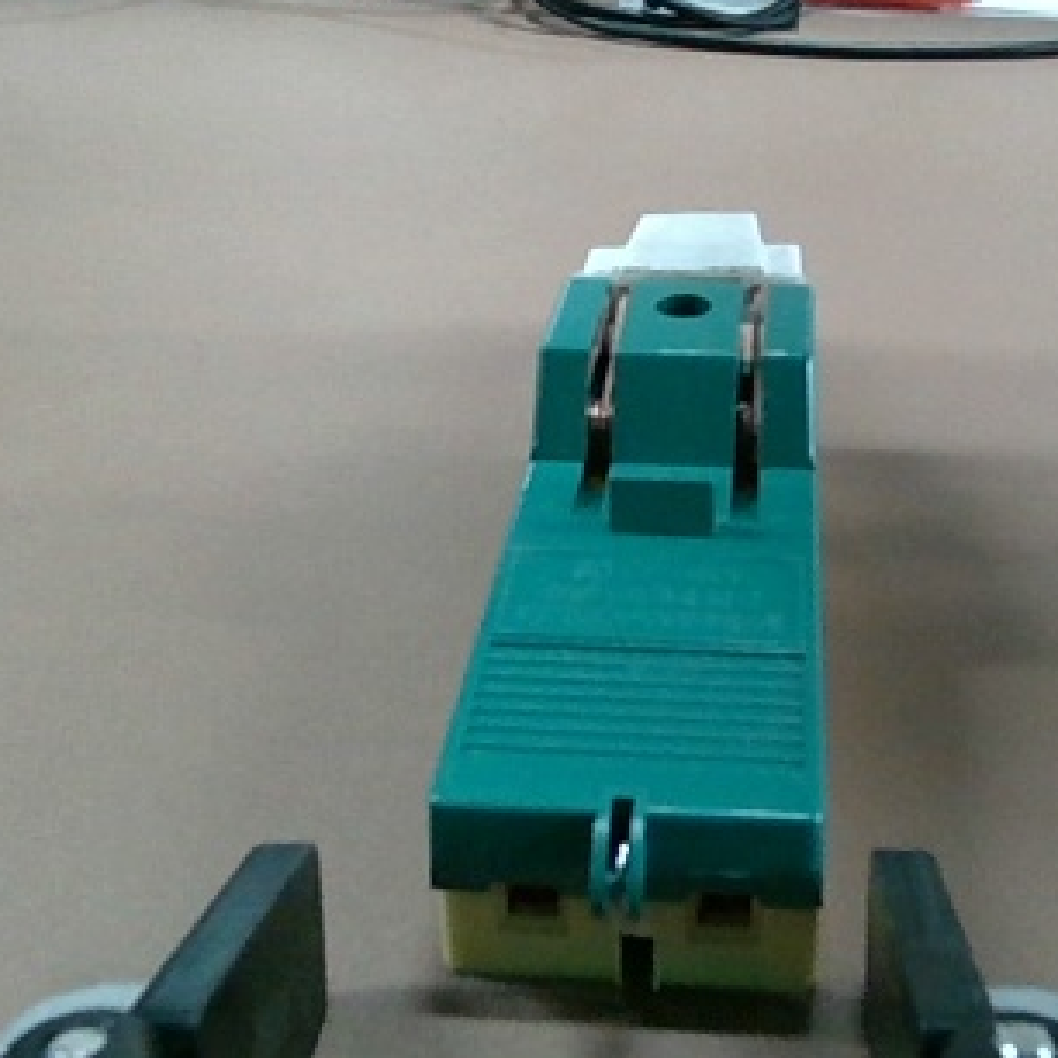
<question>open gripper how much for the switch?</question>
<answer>43 mm.</answer>
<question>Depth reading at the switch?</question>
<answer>162 mm.</answer>
